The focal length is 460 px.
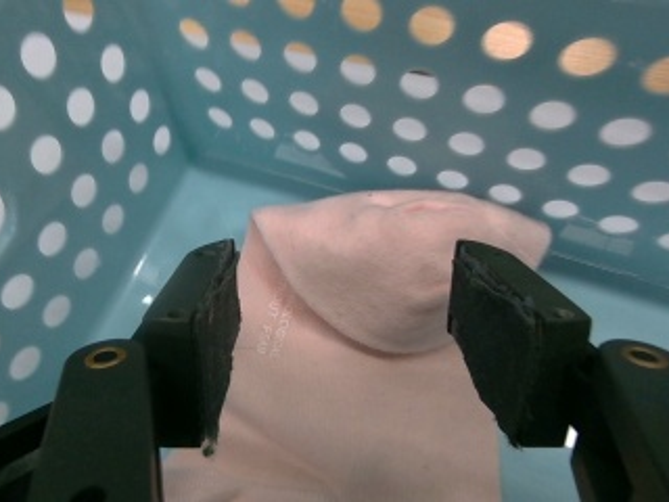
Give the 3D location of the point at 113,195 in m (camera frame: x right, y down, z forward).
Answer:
(-0.064, -0.016, 0.127)

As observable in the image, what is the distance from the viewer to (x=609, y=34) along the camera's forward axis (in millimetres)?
84

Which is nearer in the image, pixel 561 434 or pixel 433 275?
pixel 561 434

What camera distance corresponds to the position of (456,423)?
122 millimetres

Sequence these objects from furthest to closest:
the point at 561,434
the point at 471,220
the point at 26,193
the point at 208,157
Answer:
1. the point at 208,157
2. the point at 471,220
3. the point at 26,193
4. the point at 561,434

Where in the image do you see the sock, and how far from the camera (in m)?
(379, 252), 0.120 m

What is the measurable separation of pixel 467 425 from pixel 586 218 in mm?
64

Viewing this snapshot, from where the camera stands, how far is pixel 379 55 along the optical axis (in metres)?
0.10

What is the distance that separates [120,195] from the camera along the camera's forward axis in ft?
0.42

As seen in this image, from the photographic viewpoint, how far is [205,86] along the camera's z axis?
0.13 metres

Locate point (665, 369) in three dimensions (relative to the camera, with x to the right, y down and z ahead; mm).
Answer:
(45, 16, 65)

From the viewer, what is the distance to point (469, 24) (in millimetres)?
91

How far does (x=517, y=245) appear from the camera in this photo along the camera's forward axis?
12.6 centimetres

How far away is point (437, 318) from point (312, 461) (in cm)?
4.9

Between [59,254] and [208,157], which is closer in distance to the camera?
[59,254]

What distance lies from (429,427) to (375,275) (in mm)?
43

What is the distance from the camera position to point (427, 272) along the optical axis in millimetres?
118

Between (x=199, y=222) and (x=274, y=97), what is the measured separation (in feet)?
0.17
